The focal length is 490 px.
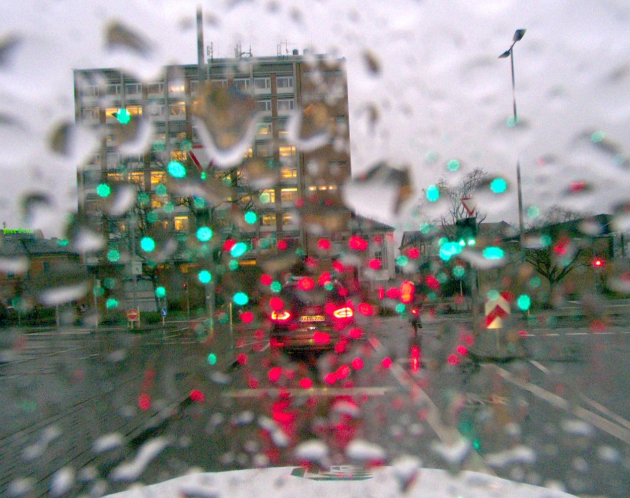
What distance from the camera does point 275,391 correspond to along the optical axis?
937cm

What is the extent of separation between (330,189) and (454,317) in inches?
2673

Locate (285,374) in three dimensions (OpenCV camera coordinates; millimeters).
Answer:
(-573, 2410, 9351)

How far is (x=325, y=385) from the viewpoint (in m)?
9.40

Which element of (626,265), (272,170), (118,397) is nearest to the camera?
(118,397)

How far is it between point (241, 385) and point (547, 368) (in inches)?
240

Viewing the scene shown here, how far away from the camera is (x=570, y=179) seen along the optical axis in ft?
31.7

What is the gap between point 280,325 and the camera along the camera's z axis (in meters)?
9.68

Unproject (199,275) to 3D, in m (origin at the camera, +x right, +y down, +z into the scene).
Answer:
(-15.08, 3.50, 63.58)

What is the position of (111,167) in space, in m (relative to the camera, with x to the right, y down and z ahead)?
(-4.13, -1.62, 10.11)

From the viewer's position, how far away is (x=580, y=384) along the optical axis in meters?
9.28

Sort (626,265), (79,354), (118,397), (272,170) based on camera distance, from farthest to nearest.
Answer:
(626,265)
(79,354)
(272,170)
(118,397)

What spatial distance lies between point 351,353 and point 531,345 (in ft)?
12.1

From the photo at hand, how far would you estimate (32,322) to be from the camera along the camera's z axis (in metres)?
47.5

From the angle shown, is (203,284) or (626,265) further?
(203,284)

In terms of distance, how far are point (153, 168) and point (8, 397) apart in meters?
5.08

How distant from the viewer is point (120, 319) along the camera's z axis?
26435mm

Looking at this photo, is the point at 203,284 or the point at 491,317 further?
the point at 203,284

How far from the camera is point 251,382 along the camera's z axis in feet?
30.8

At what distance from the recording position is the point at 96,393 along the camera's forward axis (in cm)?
670

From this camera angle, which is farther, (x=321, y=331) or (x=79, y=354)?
(x=79, y=354)

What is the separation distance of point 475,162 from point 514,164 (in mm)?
3337

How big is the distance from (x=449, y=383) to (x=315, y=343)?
3021 mm
